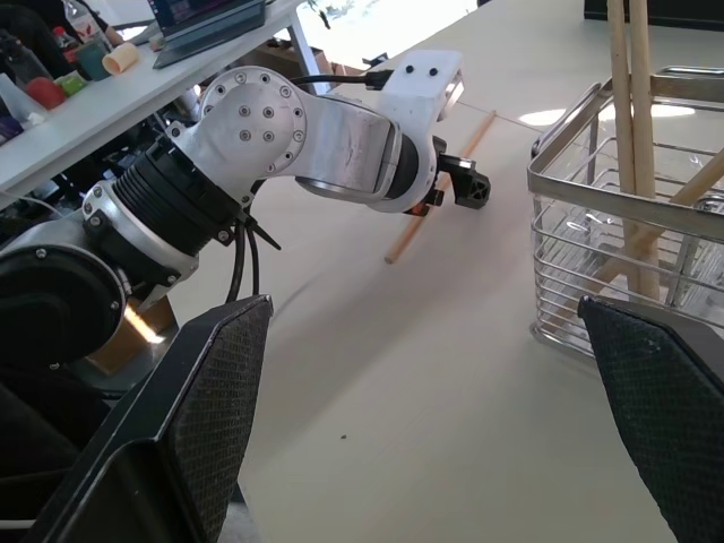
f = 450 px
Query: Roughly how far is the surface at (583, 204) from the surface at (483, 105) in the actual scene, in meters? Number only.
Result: 0.356
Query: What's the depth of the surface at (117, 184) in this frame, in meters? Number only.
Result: 0.225
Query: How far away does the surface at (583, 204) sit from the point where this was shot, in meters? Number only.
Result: 0.176
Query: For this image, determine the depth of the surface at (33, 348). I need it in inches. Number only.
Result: 7.9
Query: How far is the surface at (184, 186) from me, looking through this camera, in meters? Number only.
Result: 0.220
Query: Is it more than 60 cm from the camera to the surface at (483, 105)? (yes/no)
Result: no
